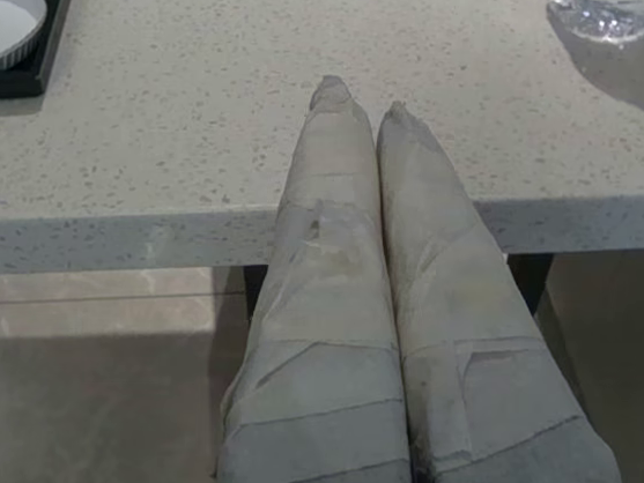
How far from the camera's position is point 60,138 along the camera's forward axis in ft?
1.15

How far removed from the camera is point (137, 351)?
1.29m

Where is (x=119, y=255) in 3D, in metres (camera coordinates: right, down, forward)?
(-0.092, 0.006, 0.338)

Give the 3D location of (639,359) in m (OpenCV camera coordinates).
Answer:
(0.369, 0.137, 0.887)

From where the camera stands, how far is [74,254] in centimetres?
33.6

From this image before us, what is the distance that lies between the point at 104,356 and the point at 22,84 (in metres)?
0.98

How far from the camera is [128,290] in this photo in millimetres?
1363

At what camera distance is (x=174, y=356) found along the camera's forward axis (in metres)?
1.29

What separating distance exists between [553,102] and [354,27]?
0.12 meters

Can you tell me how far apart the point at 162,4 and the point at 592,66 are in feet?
0.80

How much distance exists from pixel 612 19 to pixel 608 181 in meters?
0.12

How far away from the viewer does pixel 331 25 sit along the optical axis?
414 millimetres

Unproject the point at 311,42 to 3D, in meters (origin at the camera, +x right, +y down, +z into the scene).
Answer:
(-0.006, -0.110, 0.404)

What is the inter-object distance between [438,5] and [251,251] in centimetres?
19.5

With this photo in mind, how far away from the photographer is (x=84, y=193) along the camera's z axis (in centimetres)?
32.7

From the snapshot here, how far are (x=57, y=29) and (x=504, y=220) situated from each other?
0.26m

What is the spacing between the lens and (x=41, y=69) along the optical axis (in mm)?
364

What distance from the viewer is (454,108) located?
0.37 m
